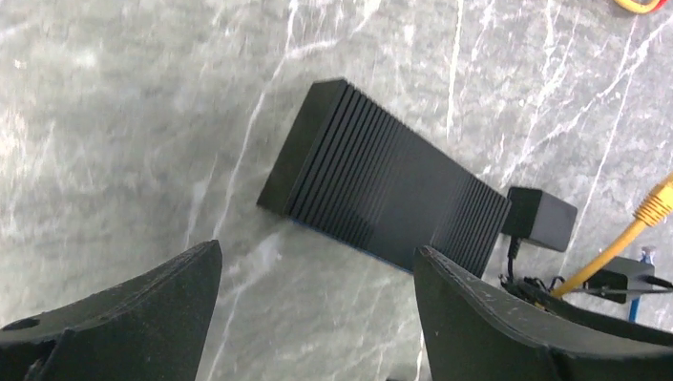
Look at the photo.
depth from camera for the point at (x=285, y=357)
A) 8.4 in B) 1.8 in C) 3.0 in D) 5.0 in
A

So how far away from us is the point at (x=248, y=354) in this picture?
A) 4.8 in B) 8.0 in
B

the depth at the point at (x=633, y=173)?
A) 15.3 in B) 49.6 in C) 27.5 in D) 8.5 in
A

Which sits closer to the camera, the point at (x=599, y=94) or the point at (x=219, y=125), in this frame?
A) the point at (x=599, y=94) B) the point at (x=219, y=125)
B

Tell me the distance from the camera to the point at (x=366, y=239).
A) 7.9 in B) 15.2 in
A

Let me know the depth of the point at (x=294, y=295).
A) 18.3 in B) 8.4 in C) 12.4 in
B

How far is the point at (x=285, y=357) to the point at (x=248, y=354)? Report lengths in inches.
0.8 in

